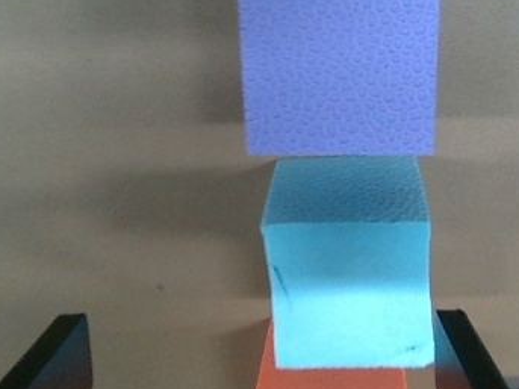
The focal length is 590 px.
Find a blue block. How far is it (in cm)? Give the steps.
Location: (339, 32)
Endpoints: (242, 56), (436, 56)
Apparent span = 436 − 242 = 194 px
Real span ≈ 5.8 cm
Depth = focal length × real span ÷ apparent span = 590 × 5.8 ÷ 194 = 17.6 cm
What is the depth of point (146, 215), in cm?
27.0
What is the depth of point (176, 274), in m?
0.278
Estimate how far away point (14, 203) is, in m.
0.275
